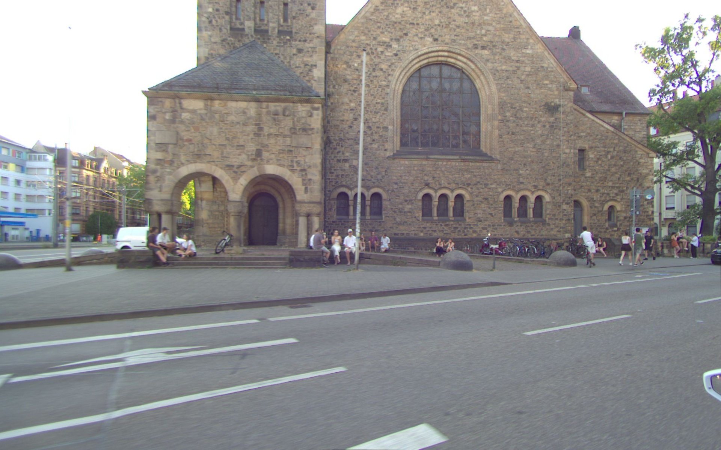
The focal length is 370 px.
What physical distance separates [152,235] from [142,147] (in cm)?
370

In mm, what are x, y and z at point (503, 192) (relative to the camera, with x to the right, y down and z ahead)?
(9034, -2184, 23770)

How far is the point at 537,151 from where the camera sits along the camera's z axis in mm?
23792

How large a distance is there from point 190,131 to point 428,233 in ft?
46.7

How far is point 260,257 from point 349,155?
1066 centimetres

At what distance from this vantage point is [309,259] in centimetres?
1365

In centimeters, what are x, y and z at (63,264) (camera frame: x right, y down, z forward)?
(-1016, 120, 1253)

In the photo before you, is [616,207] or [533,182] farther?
[616,207]

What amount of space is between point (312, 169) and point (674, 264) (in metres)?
17.4

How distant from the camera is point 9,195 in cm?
7392

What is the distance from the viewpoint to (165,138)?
1480 cm

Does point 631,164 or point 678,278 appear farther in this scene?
point 631,164

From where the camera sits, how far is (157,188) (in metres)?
14.8

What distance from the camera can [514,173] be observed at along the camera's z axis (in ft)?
77.9

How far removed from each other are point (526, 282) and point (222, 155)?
1219cm

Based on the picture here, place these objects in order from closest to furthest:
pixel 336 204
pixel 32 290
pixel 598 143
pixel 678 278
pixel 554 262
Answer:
pixel 32 290 → pixel 678 278 → pixel 554 262 → pixel 336 204 → pixel 598 143

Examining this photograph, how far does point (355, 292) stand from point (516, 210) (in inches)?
720

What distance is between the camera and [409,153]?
75.8ft

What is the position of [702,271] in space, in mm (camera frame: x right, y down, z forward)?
(13373, 1674, 14595)

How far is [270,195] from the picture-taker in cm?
2158

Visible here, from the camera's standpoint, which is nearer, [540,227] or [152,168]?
[152,168]

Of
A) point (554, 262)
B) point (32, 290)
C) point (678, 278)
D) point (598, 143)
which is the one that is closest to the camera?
point (32, 290)

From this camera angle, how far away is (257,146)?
49.6 feet
